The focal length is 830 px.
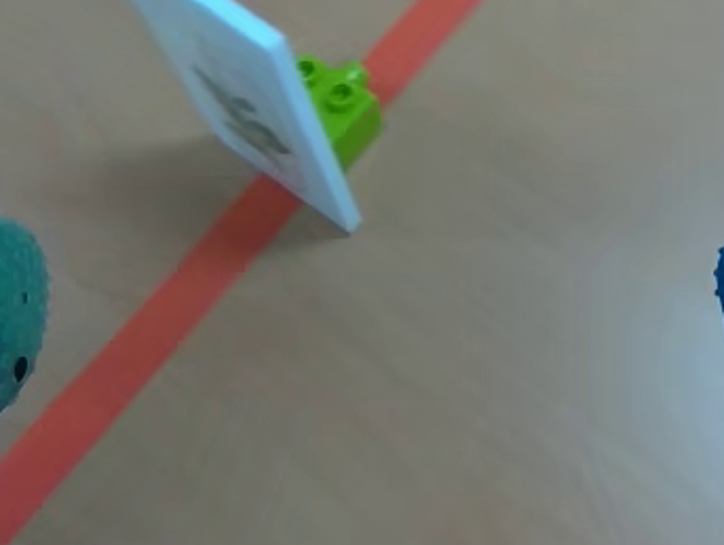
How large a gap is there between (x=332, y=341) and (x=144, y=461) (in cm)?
6.8

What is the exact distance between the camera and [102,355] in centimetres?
28.2

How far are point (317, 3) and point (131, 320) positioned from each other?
0.136 m

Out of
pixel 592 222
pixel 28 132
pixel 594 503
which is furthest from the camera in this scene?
pixel 28 132

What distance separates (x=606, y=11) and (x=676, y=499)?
6.74 inches

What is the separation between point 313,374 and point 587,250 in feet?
0.314

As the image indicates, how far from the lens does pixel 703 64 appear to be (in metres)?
0.275

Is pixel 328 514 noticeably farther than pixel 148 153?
No

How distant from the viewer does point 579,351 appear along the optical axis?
0.249m

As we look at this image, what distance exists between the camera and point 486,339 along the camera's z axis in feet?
0.843

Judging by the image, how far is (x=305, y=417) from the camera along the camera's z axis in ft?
0.854

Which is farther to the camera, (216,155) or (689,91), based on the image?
(216,155)

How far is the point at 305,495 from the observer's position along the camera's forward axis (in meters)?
0.252

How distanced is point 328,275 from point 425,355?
0.140 ft

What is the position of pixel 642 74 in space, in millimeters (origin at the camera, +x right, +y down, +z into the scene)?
(98, -69, 278)

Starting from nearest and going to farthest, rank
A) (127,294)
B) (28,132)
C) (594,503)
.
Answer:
(594,503) < (127,294) < (28,132)

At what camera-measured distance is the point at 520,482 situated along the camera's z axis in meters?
0.240

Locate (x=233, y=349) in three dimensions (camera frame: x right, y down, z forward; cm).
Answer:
(-4.0, 2.4, 27.3)

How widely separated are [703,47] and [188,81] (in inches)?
6.90

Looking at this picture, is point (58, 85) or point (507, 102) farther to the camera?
point (58, 85)

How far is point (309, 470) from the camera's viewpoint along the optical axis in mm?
254

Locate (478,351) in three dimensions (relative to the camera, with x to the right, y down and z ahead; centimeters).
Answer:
(3.6, 2.4, 25.6)

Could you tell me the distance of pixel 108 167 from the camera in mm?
308
